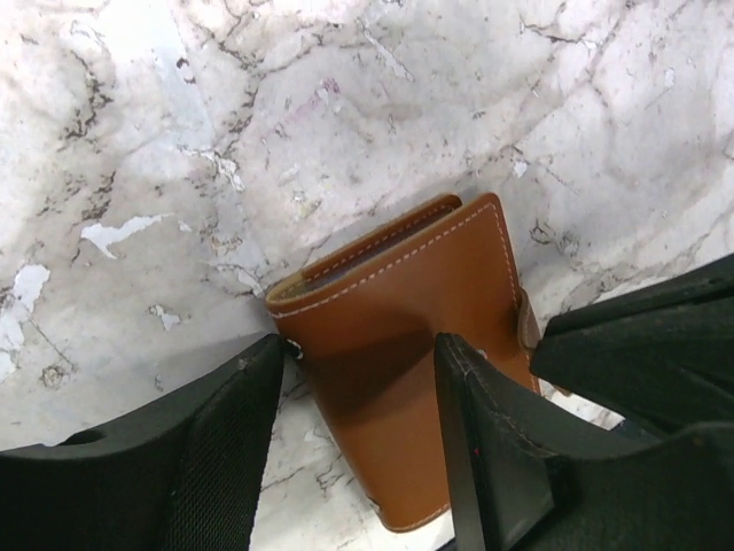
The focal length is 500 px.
Input: Camera-to-pixel (343,512) range?
(a) 9cm
(b) 13cm
(c) 19cm
(d) 6cm
Output: c
Input: What's the distance between pixel (629,106) and pixel (396,237)?
(a) 6cm
(b) 11cm
Output: b
Input: If I'm looking through this camera, how far away is pixel (571,207)?
(a) 19cm
(b) 11cm
Output: a
Input: the depth at pixel (362,196)?
(a) 26cm
(b) 5cm
(c) 15cm
(d) 9cm
Output: c
Input: Pixel (343,512) is how far from pixel (348,226)?
(a) 96cm
(b) 46cm
(c) 22cm
(d) 11cm
Output: d
Input: As seen in the photo, which lies farther from the camera: pixel (629,106) or pixel (348,226)?
(a) pixel (348,226)
(b) pixel (629,106)
Output: b
Input: Tell me how far into the scene pixel (703,299) sits, measured from the camera.
(a) 12cm
(b) 8cm
Output: a
